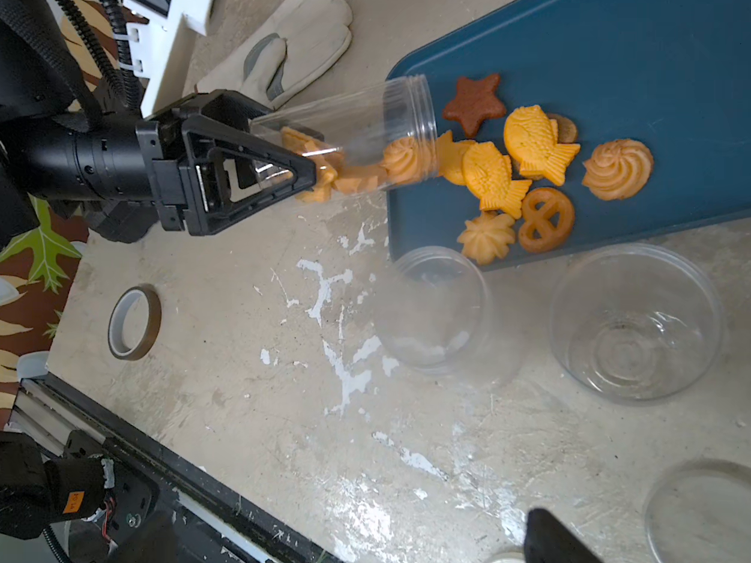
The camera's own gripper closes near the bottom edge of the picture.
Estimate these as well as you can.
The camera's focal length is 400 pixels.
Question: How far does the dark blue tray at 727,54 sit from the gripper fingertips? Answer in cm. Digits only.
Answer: 37.0

